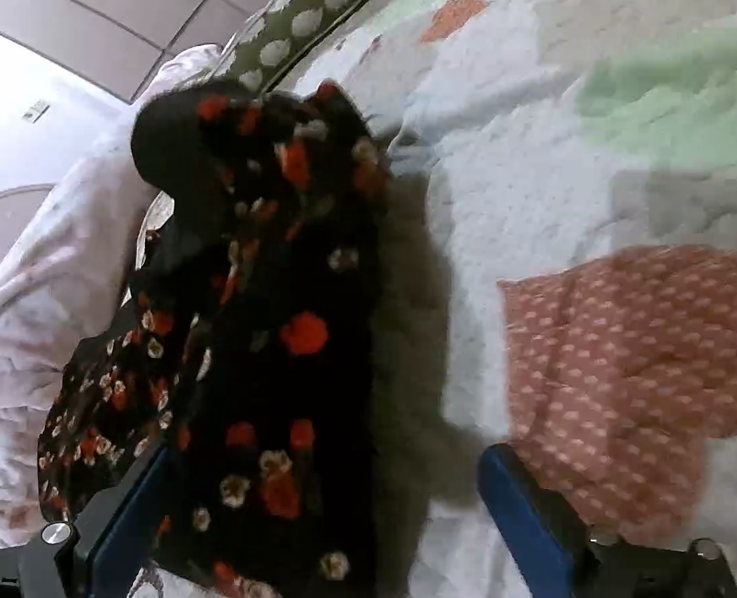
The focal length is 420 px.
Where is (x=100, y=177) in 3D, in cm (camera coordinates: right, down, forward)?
(-47.4, -23.0, 61.9)

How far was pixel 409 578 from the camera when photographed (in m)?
0.11

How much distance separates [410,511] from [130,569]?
0.283 feet

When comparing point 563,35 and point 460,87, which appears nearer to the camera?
point 563,35

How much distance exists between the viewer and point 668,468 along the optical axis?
7.7cm

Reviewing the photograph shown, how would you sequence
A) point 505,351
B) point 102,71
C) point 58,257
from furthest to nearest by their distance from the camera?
point 102,71 > point 58,257 > point 505,351

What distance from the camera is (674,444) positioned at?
0.257ft

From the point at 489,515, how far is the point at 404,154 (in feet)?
0.57

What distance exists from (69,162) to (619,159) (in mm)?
2132

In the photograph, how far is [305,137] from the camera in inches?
6.23

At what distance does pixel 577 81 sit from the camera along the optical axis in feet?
0.48

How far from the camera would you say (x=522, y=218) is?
0.466 ft

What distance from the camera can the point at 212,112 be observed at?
0.16 m

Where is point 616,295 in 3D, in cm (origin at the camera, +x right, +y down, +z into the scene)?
(7.2, -0.2, 10.7)

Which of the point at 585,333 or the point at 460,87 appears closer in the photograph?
the point at 585,333

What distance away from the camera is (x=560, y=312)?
0.387 ft

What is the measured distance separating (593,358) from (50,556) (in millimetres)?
136
